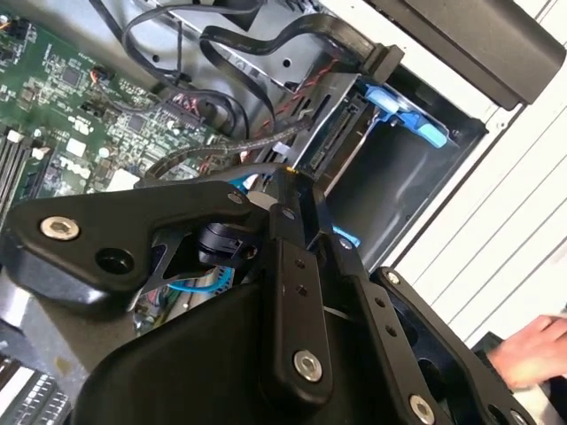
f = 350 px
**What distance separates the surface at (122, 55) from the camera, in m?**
Approx. 0.288 metres

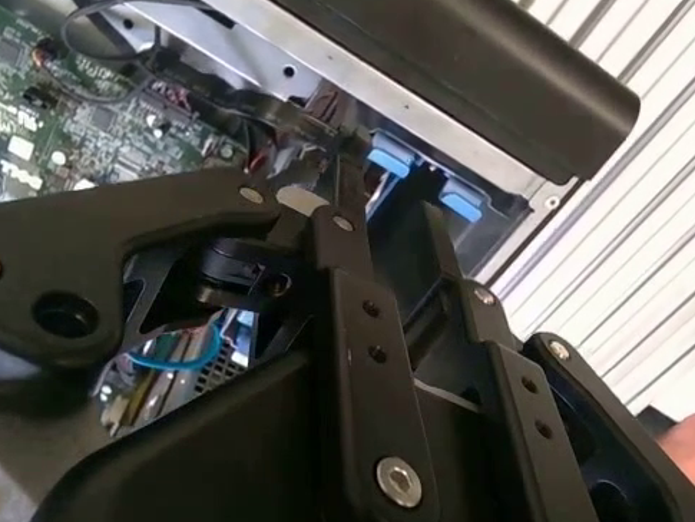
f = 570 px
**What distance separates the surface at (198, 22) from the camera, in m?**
Approx. 0.232 metres

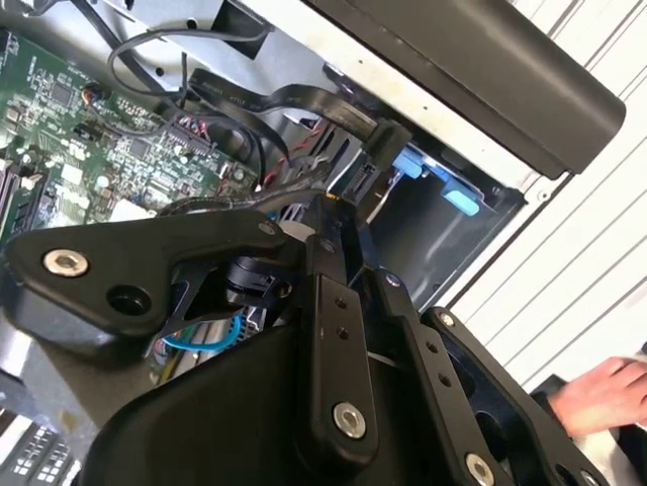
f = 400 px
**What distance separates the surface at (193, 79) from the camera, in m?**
Approx. 0.161 metres

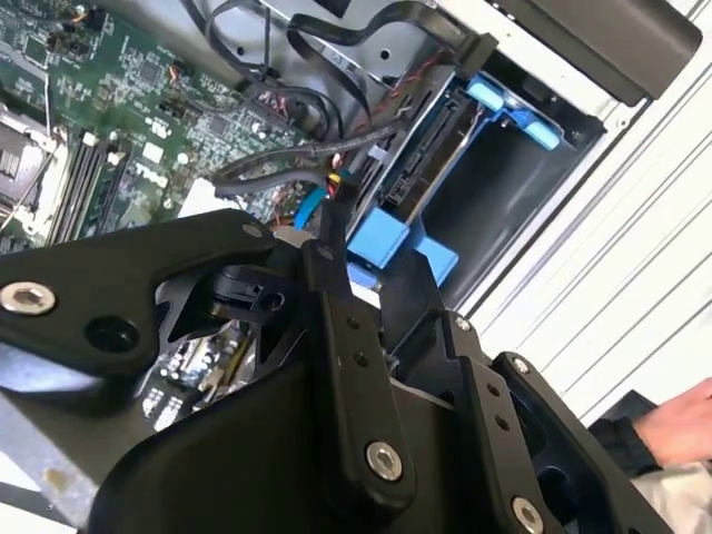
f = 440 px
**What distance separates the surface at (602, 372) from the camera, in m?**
Approx. 0.437 metres

